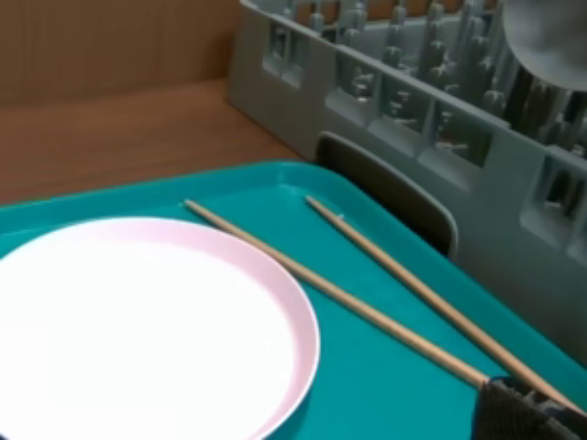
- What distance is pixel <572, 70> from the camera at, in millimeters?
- 430 millimeters
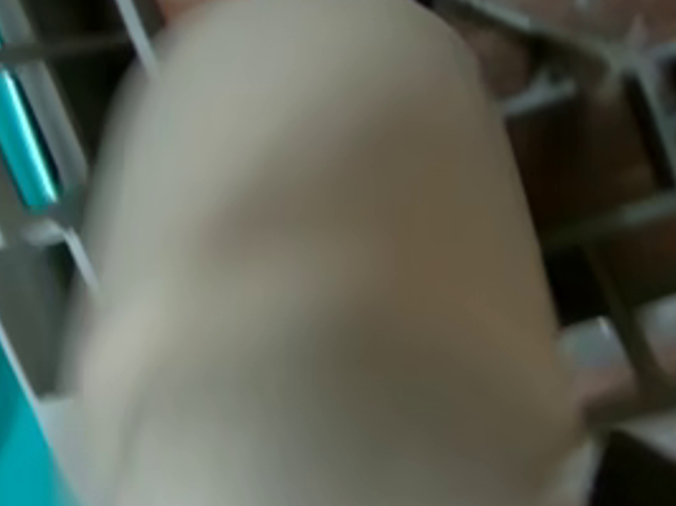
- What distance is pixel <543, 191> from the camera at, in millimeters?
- 220 millimeters
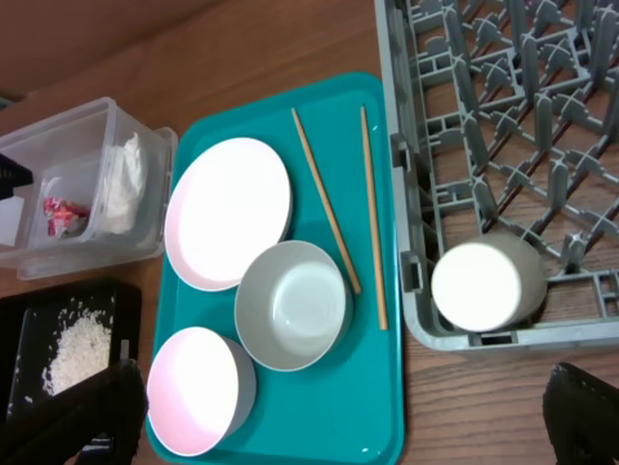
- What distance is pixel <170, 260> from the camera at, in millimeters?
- 520 millimeters
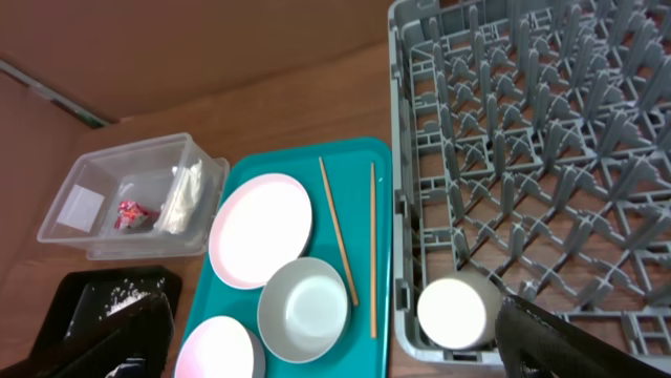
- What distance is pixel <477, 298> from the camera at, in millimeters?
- 278 millimeters
